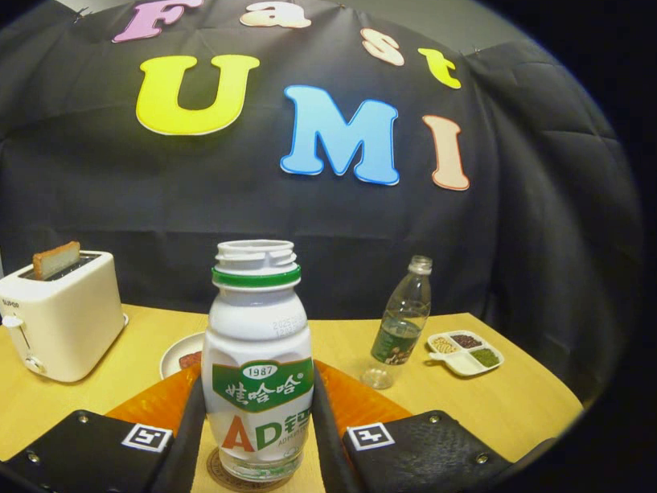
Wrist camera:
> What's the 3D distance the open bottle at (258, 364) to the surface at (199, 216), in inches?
21.3
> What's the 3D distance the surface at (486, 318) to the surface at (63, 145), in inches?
58.4
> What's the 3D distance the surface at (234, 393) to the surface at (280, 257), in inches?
2.8
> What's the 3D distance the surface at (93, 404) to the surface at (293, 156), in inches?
26.8
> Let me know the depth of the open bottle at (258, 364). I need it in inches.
3.6
